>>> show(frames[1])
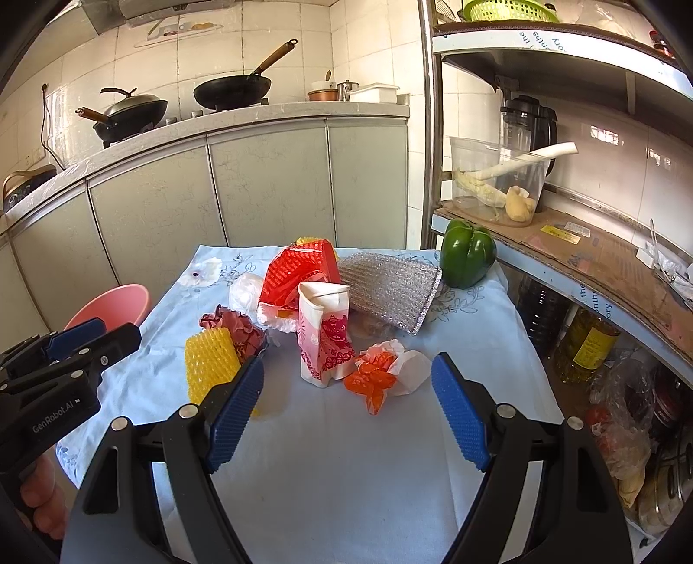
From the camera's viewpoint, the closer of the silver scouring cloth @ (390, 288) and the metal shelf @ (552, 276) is the silver scouring cloth.
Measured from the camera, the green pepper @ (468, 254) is 30.6 centimeters away.
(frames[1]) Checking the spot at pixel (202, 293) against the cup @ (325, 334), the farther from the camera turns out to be the spot at pixel (202, 293).
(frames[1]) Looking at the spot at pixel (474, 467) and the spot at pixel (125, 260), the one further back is the spot at pixel (125, 260).
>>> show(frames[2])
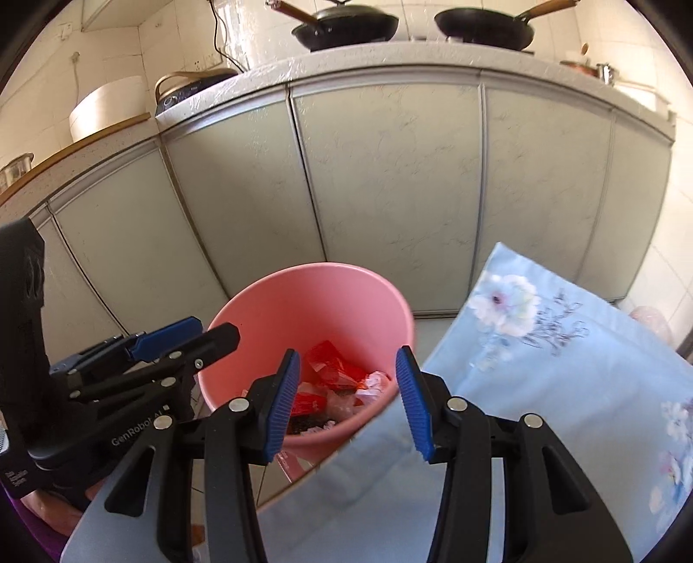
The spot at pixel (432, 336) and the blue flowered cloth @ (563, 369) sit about 60.2 centimeters from each other.
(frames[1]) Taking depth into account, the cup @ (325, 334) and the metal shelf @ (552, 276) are 37.9 centimeters apart.
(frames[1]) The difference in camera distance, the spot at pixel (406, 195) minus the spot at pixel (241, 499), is 96.4 centimeters.
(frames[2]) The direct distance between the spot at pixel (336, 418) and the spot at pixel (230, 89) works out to 65.4 centimeters.
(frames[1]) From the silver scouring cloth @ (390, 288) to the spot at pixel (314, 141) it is 70.6 centimeters.
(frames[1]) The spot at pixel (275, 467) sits 16.3 centimeters from the camera.
